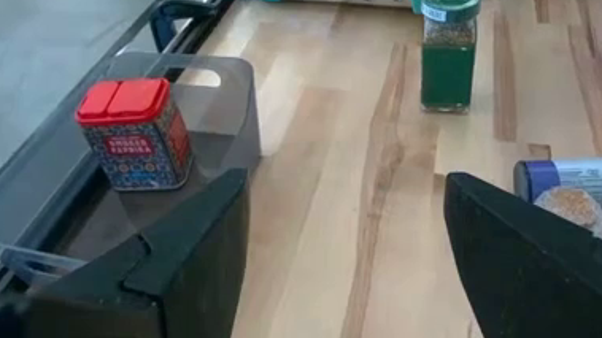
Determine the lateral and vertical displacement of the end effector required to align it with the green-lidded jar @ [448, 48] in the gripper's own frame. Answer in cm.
Right: 10.5 cm and down: 4.4 cm.
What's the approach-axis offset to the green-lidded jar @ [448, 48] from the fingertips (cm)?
30.2 cm.
